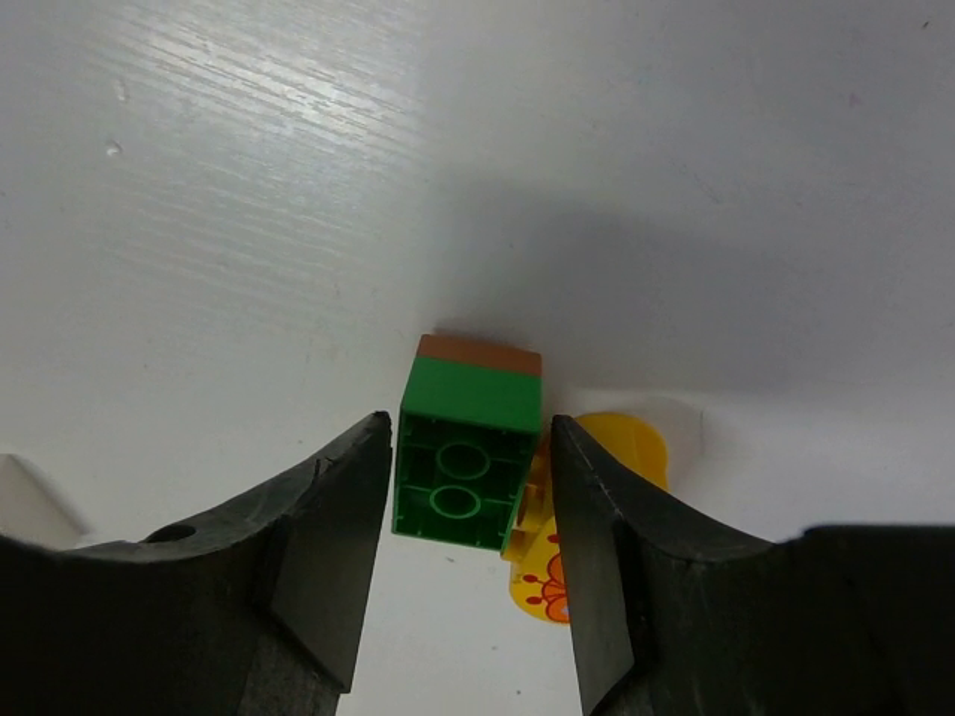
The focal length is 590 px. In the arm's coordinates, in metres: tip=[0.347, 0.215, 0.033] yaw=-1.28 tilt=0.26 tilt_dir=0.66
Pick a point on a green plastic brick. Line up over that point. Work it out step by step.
Green plastic brick: pixel (467, 448)
Going straight down, the gripper lands at: (468, 427)
Offset right in the picture ≈ 0.001 m
Offset up in the picture ≈ 0.000 m
Picture right, in the arm's axes = (cos(yaw), sin(yaw)) = (cos(-1.28), sin(-1.28)) = (0.287, -0.958)
Picture up, in the arm's axes = (-sin(yaw), cos(yaw)) = (0.958, 0.287)
Move = offset right * picture right + offset up * picture up = 0.001 * (0.287, -0.958) + 0.000 * (0.958, 0.287) = (0.000, -0.001) m
New position = tip + move = (0.347, 0.215) + (0.000, -0.001) = (0.347, 0.214) m
Distance to move = sqrt(0.000^2 + (-0.001)^2) = 0.001 m
Lined up to begin with (within 0.02 m)? 0.001 < 0.02, so yes
